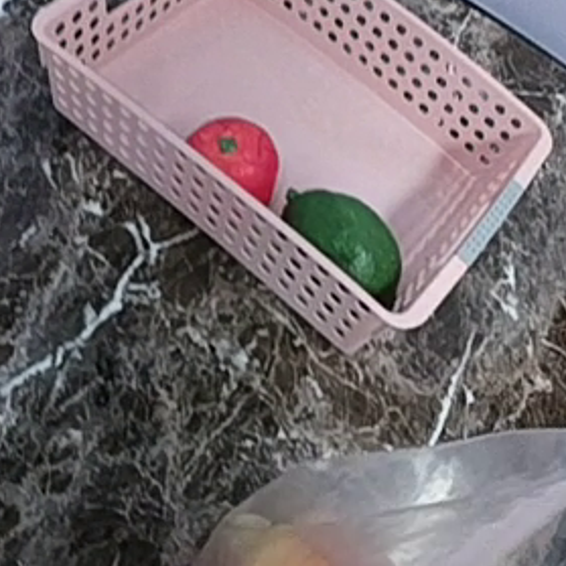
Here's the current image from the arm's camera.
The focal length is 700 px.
[request] Compared with the green fruit near (333, 222), is the pink slotted basket near (230, 19) the object that calls for a wider grip from the robot hand?
[reply] yes
[request] Two boxes are each made to snugly fit one item, the green fruit near (333, 222) or the pink slotted basket near (230, 19). Which box is made for the pink slotted basket near (230, 19), the bigger box or the smaller box?
[reply] the bigger box
